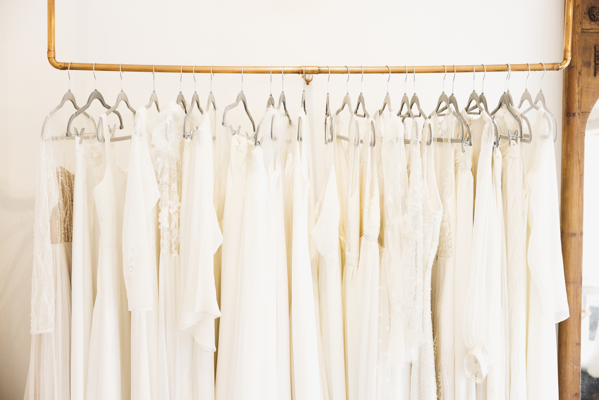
(1) Tell me the distance between the camera and the gray hanger at (544, 107). (in cm) Use a full sentence.
Solution: The gray hanger at (544, 107) appears at a camera distance of 114.4 cm.
(2) From this vantage point, how far off is the clip on hanger at (89, 103), in cm? Use a full sentence.
Solution: The clip on hanger at (89, 103) sits 114.4 cm from the camera.
